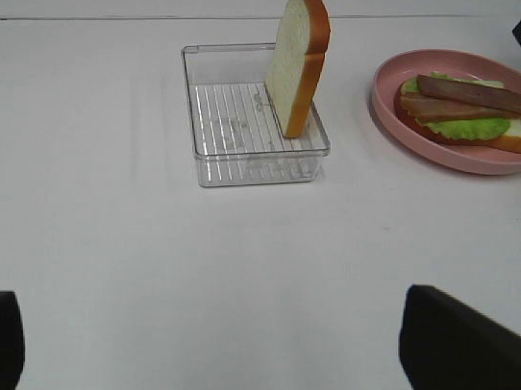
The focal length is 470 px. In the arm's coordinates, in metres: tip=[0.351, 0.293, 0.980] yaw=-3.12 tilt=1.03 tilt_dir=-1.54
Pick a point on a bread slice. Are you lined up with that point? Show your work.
Bread slice: at (304, 30)
Spot straight below the gripper: below the image
Offset right in the image ≈ 0.093 m
Offset up in the image ≈ 0.360 m
Image right, in the arm's axes = (cos(yaw), sin(yaw)) = (cos(-3.12), sin(-3.12)) = (-1.000, -0.022)
Image up, in the arm's axes = (-sin(yaw), cos(yaw)) = (0.022, -1.000)
Move = offset right * image right + offset up * image up = 0.093 * (-1.000, -0.022) + 0.360 * (0.022, -1.000) = (-0.085, -0.362) m
New position = tip + move = (0.351, 0.293) + (-0.085, -0.362) = (0.266, -0.069) m
Length of the move = sqrt((-0.085)^2 + (-0.362)^2) = 0.372 m
Lined up (within 0.02 m)? 0.372 >= 0.02, so no
